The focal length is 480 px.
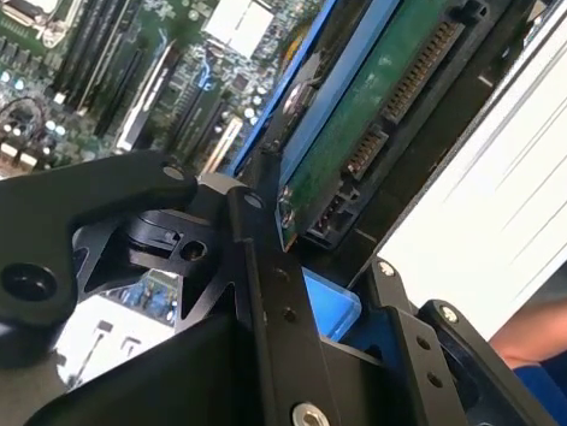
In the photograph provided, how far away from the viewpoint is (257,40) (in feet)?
1.37

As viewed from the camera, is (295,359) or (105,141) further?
(105,141)

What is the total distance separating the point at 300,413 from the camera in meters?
0.07

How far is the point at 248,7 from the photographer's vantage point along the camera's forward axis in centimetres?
40.5

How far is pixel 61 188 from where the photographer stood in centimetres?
8.7

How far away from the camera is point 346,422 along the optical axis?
0.08m

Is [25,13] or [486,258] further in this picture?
[486,258]

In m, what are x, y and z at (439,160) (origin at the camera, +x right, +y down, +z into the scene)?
(0.039, -0.013, 0.118)

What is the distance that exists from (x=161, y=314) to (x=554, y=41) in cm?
44.6

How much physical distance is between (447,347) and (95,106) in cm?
40.3

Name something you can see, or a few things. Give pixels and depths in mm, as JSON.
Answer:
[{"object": "disk", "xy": [379, 105], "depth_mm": 118}]

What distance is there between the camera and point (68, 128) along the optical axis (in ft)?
1.44

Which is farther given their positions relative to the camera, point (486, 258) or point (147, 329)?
point (486, 258)

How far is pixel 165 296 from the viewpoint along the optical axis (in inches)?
15.08

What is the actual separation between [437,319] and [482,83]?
0.06 meters

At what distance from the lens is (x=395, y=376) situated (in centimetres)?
9.0

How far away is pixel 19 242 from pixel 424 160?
3.54 inches

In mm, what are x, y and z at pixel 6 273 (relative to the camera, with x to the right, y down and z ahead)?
(-40, 9, 68)
